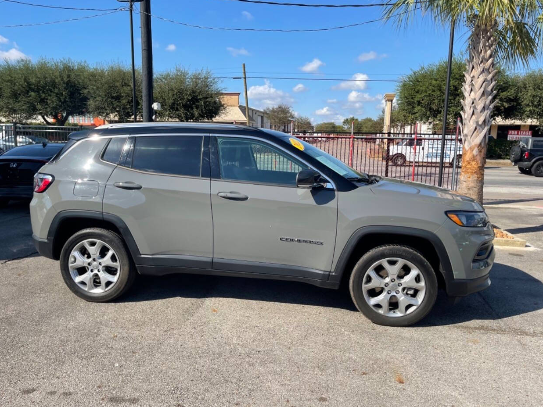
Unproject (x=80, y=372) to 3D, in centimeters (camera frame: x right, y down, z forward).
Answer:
(-141, 124, 306)

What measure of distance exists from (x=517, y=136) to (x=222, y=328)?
119 feet

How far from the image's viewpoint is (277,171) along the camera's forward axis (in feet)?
13.5

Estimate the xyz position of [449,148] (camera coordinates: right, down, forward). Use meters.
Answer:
(8.49, -2.63, 19.65)

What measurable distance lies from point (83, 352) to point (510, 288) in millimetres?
4617

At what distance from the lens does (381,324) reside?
387cm

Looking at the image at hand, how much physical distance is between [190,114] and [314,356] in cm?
3313

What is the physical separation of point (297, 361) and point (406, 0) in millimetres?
6720

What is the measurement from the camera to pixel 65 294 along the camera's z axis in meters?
4.50

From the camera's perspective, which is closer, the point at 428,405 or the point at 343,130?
the point at 428,405

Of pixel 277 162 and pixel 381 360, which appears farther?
pixel 277 162

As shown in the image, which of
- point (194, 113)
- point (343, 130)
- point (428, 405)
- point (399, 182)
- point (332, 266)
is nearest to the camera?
point (428, 405)

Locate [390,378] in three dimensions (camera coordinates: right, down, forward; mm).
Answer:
(881, 1289, 3054)

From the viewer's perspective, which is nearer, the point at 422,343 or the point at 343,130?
the point at 422,343

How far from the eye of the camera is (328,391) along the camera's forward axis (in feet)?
9.44

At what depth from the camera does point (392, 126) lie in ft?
127

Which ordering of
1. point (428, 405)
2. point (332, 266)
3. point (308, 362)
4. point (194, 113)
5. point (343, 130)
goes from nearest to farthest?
point (428, 405)
point (308, 362)
point (332, 266)
point (194, 113)
point (343, 130)

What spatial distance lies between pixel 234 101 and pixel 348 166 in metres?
59.0

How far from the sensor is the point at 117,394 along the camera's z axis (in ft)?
9.23

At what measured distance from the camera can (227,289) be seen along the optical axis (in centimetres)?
475

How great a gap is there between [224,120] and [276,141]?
51.6 meters

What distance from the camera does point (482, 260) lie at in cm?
382

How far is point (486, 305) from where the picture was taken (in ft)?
14.5
